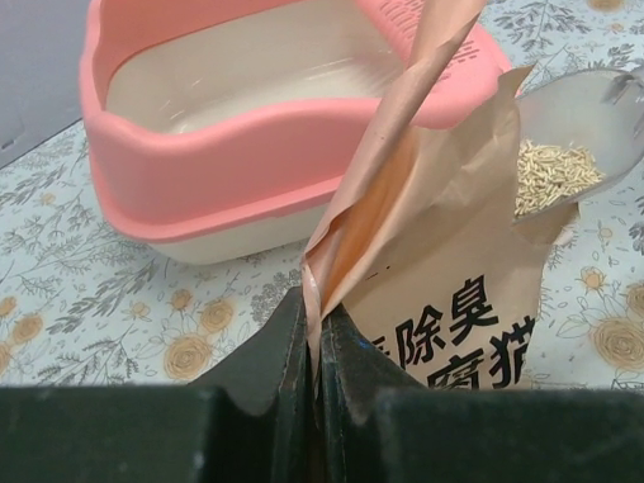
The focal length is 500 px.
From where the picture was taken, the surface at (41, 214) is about 52.2 centimeters away.
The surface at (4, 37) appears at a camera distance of 54.1 centimeters.
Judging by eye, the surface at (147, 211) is 36.0 centimeters from the camera.
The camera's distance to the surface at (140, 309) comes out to 43.2 centimeters.
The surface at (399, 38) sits 46.7 centimeters from the camera.
